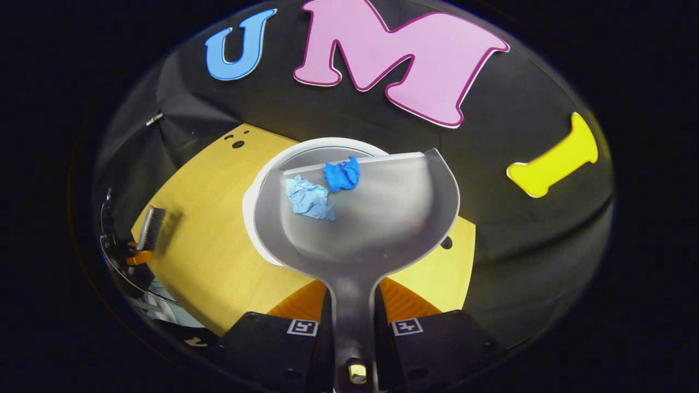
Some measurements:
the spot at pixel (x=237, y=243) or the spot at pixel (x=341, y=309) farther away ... The spot at pixel (x=237, y=243).
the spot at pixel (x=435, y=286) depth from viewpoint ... 35.6cm.
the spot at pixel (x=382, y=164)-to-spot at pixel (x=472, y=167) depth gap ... 12.7cm.
